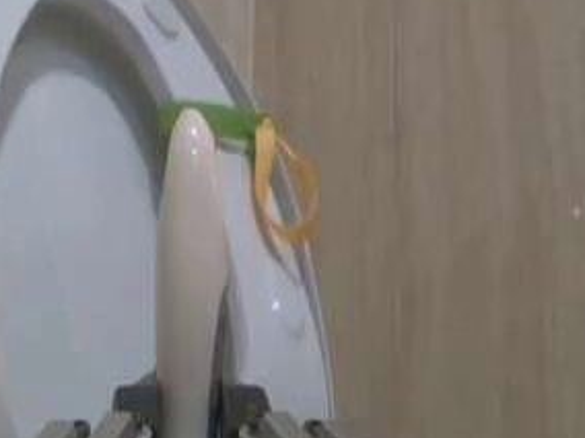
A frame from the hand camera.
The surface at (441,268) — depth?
85.8cm.

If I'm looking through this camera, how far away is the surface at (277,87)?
109.4cm.

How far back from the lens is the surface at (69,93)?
52.3cm.

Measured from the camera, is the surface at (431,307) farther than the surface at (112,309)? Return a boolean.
True

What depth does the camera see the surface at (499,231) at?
81.9cm.

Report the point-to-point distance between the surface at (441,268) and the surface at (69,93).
50.5cm.

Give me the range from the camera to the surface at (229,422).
18.0cm.

